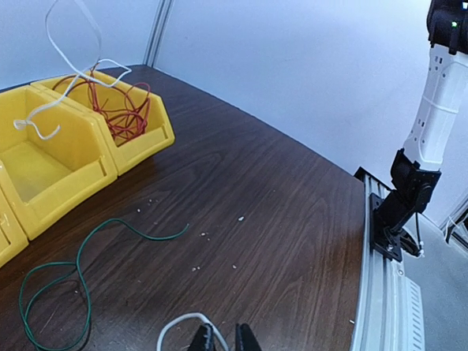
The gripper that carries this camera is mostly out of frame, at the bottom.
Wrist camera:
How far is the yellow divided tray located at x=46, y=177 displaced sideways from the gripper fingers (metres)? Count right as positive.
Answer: -0.207
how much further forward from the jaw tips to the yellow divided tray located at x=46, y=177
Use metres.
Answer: 0.183
